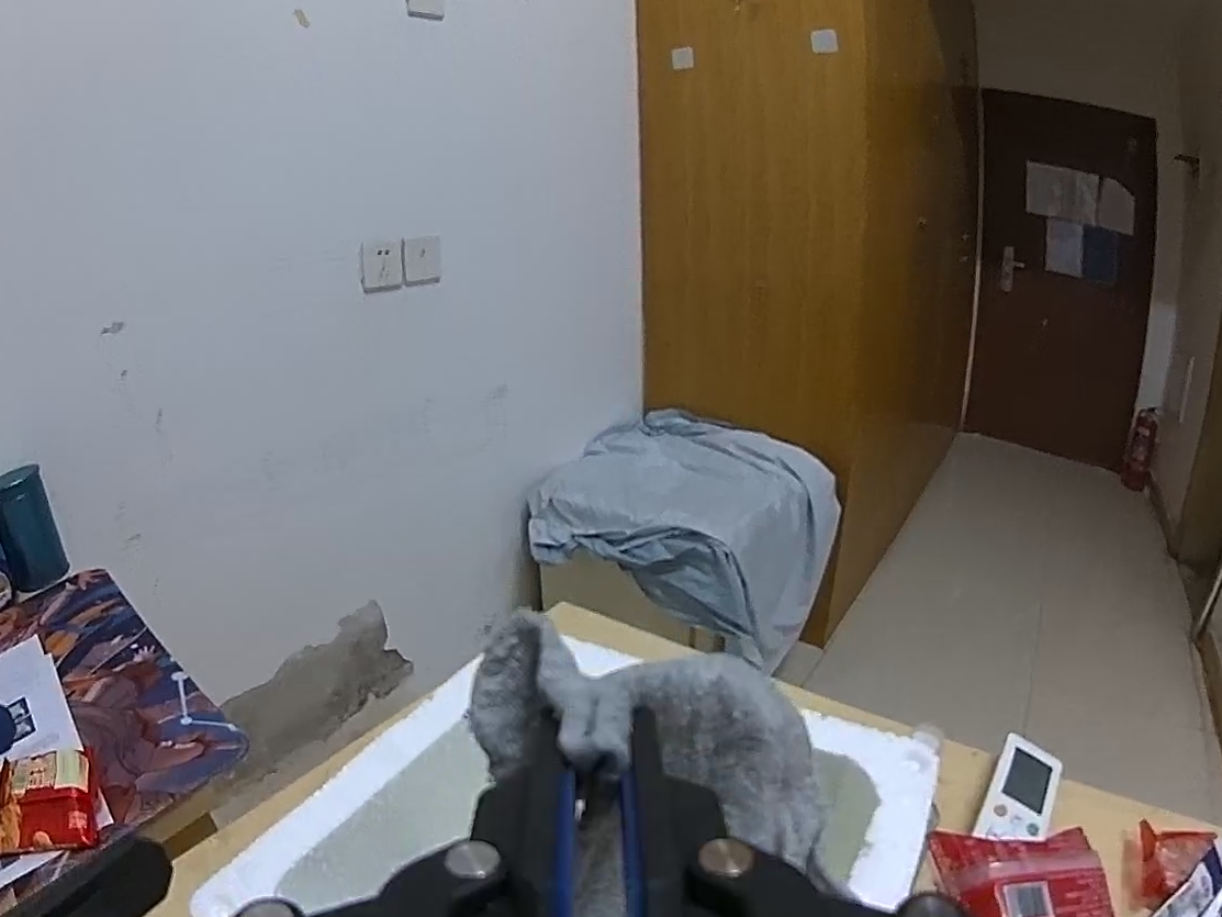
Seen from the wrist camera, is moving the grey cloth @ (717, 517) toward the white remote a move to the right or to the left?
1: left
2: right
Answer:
2
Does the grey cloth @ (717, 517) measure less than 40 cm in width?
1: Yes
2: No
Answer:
2
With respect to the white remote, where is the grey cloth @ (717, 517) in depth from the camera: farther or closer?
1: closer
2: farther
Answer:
2
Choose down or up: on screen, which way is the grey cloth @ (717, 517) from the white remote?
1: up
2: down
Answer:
1
